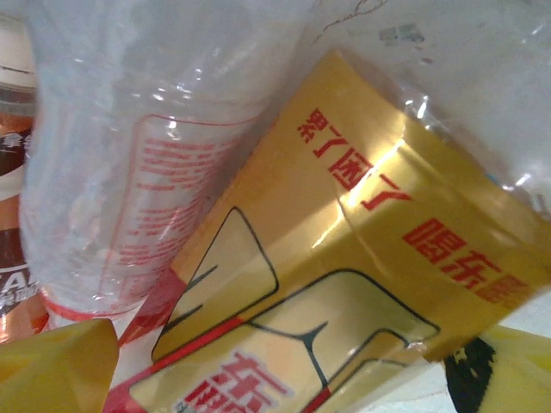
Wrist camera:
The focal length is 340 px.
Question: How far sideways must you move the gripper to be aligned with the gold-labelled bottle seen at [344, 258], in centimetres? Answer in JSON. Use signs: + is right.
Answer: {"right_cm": 1.4}

